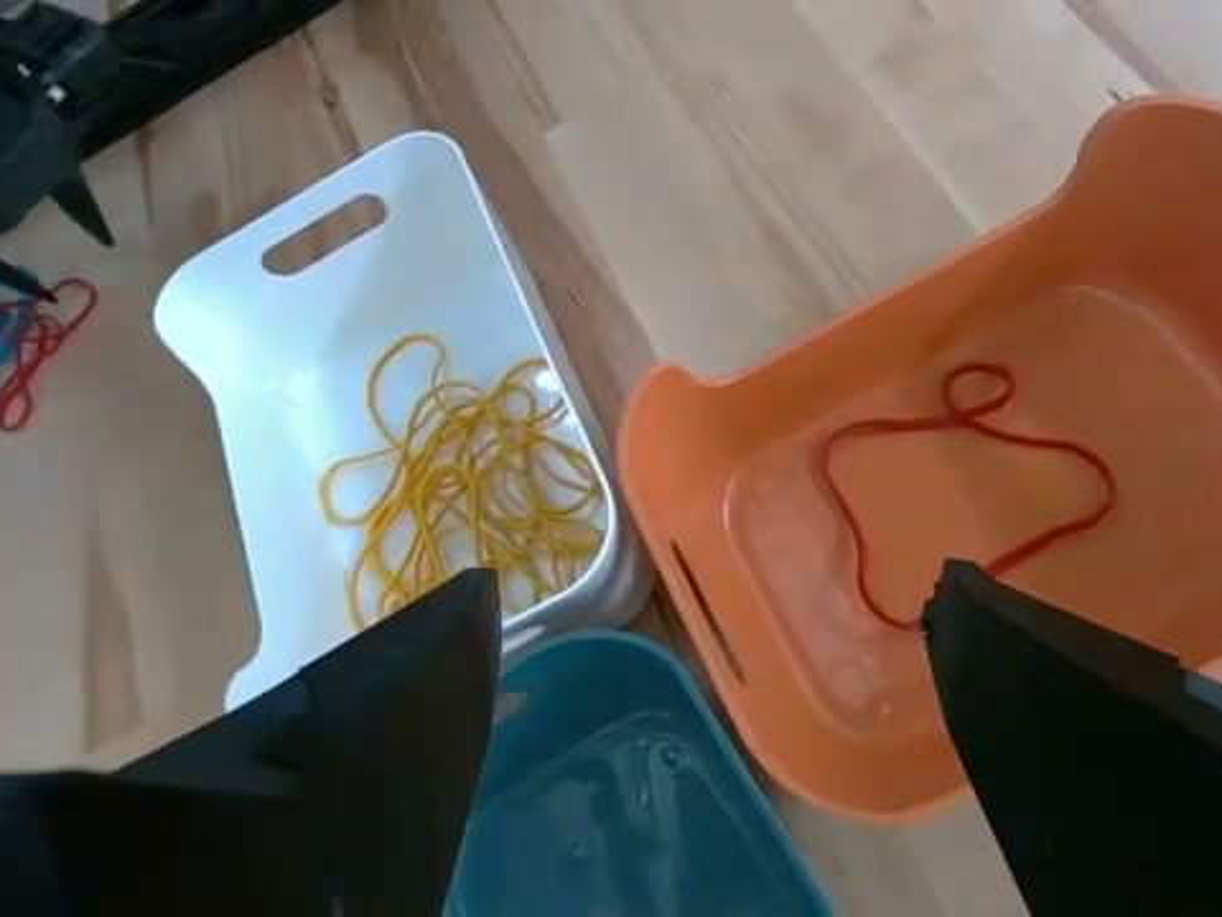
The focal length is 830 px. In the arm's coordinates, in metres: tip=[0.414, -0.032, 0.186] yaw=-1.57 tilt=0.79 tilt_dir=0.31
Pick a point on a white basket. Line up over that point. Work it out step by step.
White basket: pixel (281, 340)
Going straight down, the gripper lands at: (846, 717)
Gap right in the picture ≈ -0.229 m
Gap up in the picture ≈ 0.164 m
Picture right, in the arm's axes = (cos(yaw), sin(yaw)) = (cos(-1.57), sin(-1.57)) = (0.001, -1.000)
Picture up, in the arm's axes = (-sin(yaw), cos(yaw)) = (1.000, 0.001)
Move = gap right * picture right + gap up * picture up = -0.229 * (0.001, -1.000) + 0.164 * (1.000, 0.001) = (0.164, 0.229) m
Goal = tip + move = (0.414, -0.032) + (0.164, 0.229) = (0.578, 0.197) m
Distance to move = sqrt(0.164^2 + 0.229^2) = 0.282 m
Lined up before moving (within 0.02 m)? 0.282 >= 0.02, so no
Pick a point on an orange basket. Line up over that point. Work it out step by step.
Orange basket: pixel (1185, 357)
Going straight down, the gripper lands at: (846, 717)
Gap right in the picture ≈ 0.125 m
Gap up in the picture ≈ 0.116 m
Picture right, in the arm's axes = (cos(yaw), sin(yaw)) = (cos(-1.57), sin(-1.57)) = (0.001, -1.000)
Picture up, in the arm's axes = (-sin(yaw), cos(yaw)) = (1.000, 0.001)
Move = gap right * picture right + gap up * picture up = 0.125 * (0.001, -1.000) + 0.116 * (1.000, 0.001) = (0.116, -0.125) m
Goal = tip + move = (0.414, -0.032) + (0.116, -0.125) = (0.530, -0.157) m
Distance to move = sqrt(0.116^2 + (-0.125)^2) = 0.171 m
Lined up before moving (within 0.02 m)? 0.171 >= 0.02, so no
